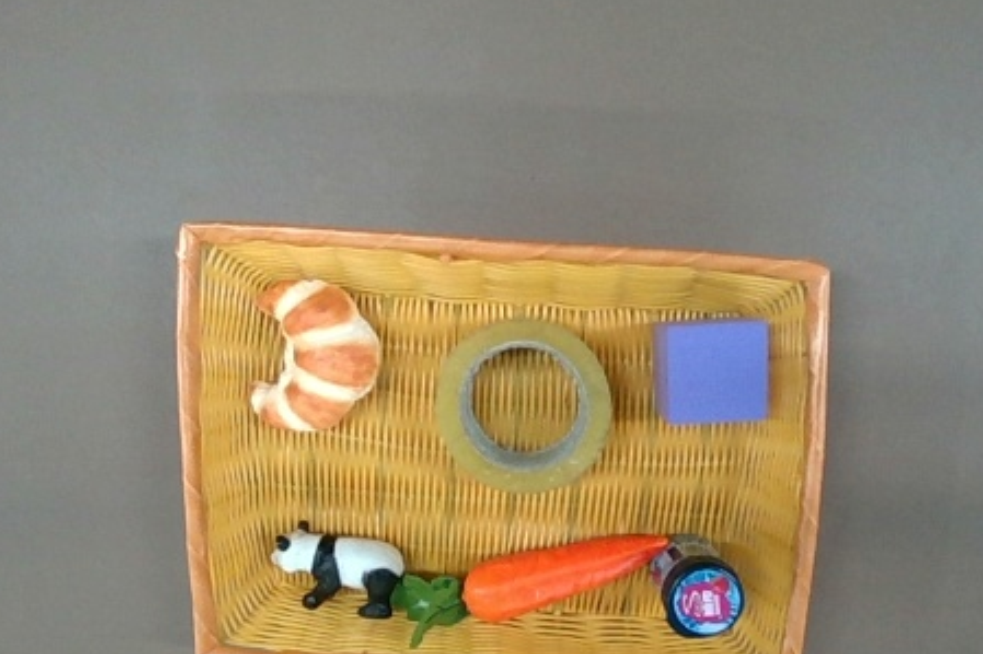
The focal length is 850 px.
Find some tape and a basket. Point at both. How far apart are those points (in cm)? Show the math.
Tape: pixel (513, 471), depth: about 54.6 cm
Basket: pixel (375, 477), depth: about 59.3 cm
Gap in the image plane: about 9.7 cm
Depth gap = 59.3 - 54.6 = 4.7 cm
Total distance = sqrt(gap in the image plane^2 + depth gap^2) = sqrt(9.7^2 + 4.7^2) = 10.8 cm
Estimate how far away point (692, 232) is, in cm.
56.8
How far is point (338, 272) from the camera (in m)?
0.545
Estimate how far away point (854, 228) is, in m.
0.566
